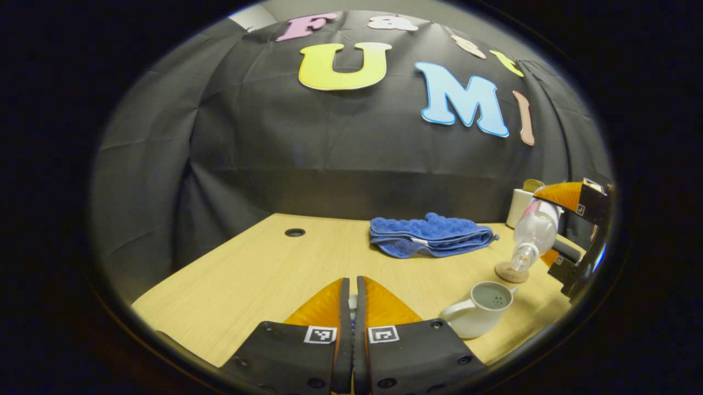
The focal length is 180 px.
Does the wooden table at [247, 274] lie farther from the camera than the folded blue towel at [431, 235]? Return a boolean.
False
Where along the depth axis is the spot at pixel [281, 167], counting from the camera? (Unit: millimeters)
552 mm
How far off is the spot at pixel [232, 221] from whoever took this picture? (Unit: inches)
23.1 in
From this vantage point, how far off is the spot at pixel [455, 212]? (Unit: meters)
0.552 m
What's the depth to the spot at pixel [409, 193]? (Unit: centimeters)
54.8 cm
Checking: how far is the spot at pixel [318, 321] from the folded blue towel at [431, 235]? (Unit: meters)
0.399 m
